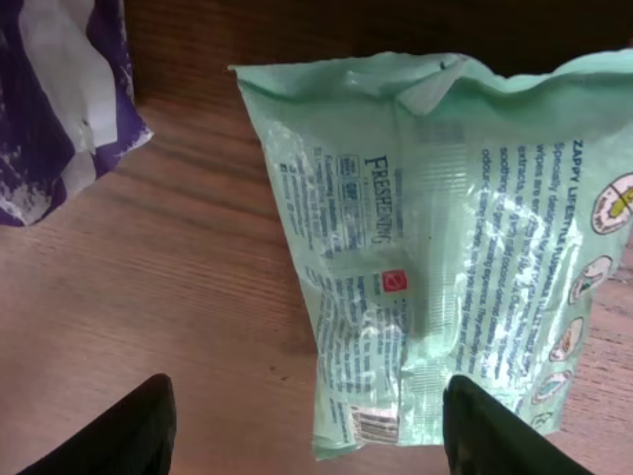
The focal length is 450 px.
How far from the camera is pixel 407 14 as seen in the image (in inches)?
3.69

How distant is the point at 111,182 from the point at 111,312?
6.1cm

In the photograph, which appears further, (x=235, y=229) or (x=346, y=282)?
(x=235, y=229)

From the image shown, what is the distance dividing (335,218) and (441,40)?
4.4 cm

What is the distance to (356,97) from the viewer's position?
84 mm

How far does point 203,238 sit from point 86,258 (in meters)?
0.049

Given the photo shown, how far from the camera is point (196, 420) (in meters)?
0.205

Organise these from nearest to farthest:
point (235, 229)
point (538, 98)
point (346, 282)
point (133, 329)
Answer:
point (538, 98) → point (346, 282) → point (235, 229) → point (133, 329)

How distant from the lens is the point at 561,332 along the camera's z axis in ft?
0.351

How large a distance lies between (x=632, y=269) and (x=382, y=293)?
0.070 metres

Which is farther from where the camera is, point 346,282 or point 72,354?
point 72,354

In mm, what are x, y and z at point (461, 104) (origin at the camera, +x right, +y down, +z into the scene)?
(26, -24, 81)

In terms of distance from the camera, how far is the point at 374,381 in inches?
4.63

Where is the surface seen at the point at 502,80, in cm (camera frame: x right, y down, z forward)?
(3.3, -2.8, 8.0)

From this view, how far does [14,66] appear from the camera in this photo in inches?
2.69

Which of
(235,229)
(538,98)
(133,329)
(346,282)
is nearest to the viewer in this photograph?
(538,98)

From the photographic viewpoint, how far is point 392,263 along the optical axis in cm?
10.0

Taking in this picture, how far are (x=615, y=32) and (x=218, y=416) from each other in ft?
0.632

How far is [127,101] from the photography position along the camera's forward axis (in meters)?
0.100

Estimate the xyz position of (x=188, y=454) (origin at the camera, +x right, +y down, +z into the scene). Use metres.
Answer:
(-0.066, 0.111, 0.226)

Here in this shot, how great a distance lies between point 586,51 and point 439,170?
0.041 meters

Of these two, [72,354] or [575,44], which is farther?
[72,354]

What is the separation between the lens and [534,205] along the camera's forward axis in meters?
0.089
